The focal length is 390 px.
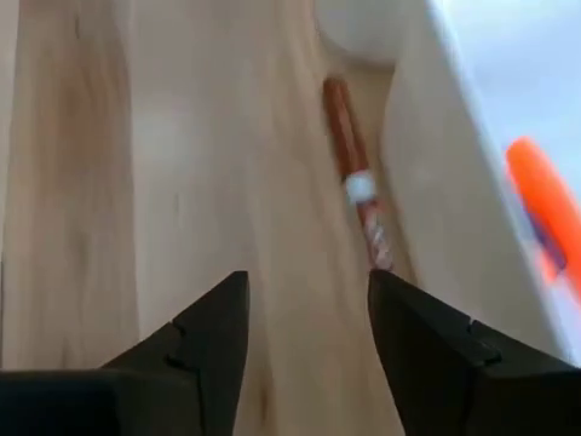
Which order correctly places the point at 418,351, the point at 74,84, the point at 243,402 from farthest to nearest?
1. the point at 74,84
2. the point at 243,402
3. the point at 418,351

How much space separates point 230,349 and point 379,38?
146 millimetres

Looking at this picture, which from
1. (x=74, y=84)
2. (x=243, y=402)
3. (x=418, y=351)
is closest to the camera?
(x=418, y=351)

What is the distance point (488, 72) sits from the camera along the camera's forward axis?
17.0 cm

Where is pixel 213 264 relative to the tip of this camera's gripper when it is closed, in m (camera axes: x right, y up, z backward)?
(-0.034, 0.002, -0.029)

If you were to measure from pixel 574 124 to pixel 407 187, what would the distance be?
8.6 centimetres

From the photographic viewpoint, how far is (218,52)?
0.17m

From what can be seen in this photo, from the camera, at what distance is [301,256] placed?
0.480ft

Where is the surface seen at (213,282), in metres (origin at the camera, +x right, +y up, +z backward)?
(-0.027, -0.023, -0.137)

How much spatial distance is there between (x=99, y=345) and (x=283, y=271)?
6.6cm

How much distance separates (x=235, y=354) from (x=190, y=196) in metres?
0.08

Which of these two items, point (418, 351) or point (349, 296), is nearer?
point (418, 351)

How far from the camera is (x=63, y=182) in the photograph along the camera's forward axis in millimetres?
137

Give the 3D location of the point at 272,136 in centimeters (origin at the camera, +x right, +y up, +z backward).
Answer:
(-0.7, 3.3, -15.9)

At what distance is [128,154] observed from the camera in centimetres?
14.5

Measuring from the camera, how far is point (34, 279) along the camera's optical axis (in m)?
0.12

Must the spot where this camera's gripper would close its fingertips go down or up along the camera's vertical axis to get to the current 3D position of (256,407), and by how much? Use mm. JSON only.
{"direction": "down", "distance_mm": 43}

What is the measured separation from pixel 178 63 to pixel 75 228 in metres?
0.08

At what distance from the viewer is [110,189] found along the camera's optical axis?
139mm

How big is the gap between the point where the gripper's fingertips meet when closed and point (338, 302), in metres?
0.04

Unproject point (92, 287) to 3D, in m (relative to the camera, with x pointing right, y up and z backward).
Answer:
(-0.066, -0.023, -0.128)

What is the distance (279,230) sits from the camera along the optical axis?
0.15 meters

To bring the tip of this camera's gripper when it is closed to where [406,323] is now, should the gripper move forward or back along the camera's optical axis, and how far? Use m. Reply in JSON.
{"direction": "back", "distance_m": 0.028}

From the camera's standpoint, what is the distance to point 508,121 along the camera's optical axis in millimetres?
171

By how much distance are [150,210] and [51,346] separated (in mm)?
54

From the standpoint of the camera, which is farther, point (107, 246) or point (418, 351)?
point (107, 246)
